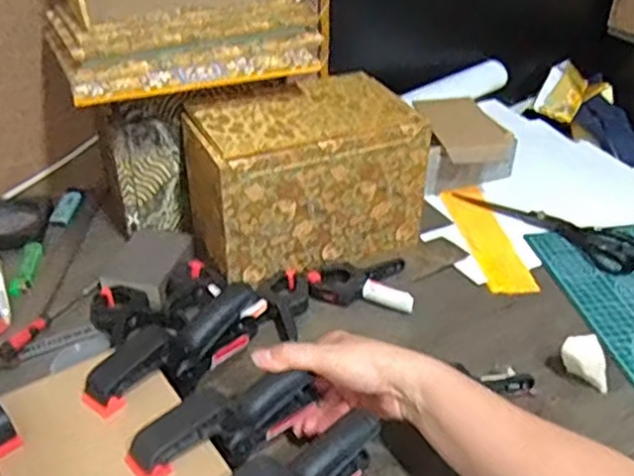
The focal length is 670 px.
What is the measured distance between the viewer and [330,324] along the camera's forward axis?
695mm

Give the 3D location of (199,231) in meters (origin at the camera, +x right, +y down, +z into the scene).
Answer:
(-0.137, -0.008, 0.778)

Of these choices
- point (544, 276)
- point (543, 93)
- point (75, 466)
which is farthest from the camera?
point (543, 93)

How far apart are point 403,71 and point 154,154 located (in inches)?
31.20

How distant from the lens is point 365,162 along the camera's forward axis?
0.701m

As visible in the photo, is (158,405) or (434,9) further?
(434,9)

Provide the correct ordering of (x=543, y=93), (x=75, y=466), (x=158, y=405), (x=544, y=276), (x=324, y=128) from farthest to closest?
(x=543, y=93) → (x=544, y=276) → (x=324, y=128) → (x=158, y=405) → (x=75, y=466)

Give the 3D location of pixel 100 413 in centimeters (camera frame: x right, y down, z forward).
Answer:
(-16.0, 12.9, 49.4)

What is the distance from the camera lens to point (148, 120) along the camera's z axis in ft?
2.329

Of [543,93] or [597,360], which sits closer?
[597,360]

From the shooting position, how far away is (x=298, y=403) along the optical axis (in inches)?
22.42

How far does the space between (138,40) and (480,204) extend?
47.0 centimetres

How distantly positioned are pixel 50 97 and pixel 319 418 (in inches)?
20.88

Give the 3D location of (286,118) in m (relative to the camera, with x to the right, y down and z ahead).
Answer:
(-0.031, -0.124, 0.693)

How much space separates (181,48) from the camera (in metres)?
0.670

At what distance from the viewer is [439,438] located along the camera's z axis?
0.492m

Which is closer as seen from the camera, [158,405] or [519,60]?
[158,405]

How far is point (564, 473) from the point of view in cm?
41.2

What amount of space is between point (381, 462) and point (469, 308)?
0.720ft

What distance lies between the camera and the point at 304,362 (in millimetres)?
524

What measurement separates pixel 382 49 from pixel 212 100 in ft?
2.452

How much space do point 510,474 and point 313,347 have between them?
0.172m

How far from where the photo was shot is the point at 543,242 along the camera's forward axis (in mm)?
809
